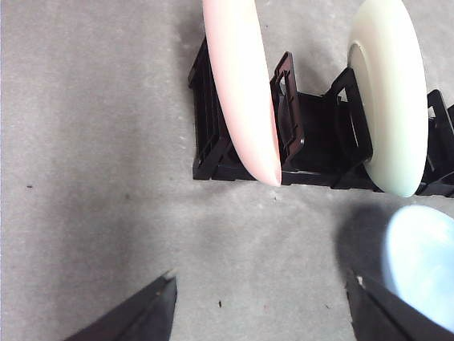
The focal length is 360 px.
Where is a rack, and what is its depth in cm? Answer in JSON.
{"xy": [321, 152], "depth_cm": 41.7}
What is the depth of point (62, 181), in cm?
30.1
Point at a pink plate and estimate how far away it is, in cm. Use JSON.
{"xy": [241, 80], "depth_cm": 24.3}
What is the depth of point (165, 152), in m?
0.349
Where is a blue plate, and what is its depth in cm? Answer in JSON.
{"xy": [445, 281], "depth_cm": 38.2}
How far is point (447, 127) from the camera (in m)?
0.435
